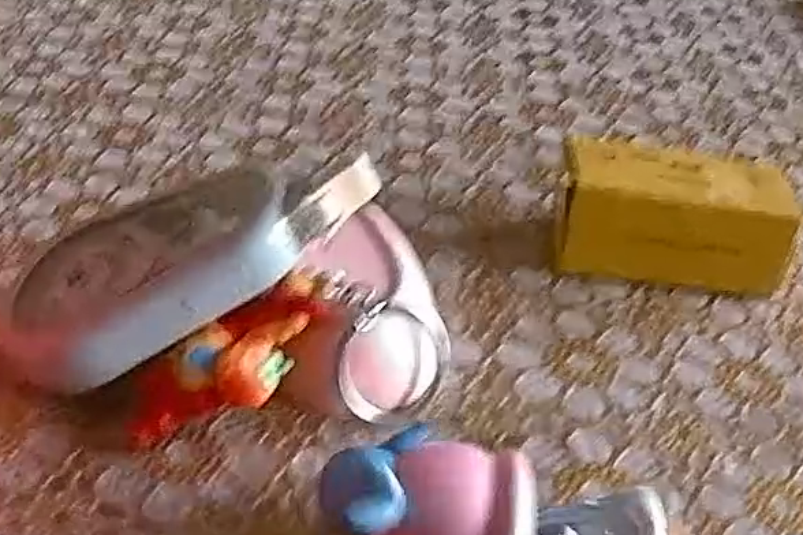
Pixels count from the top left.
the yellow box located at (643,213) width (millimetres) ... 40
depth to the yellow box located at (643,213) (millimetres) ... 282
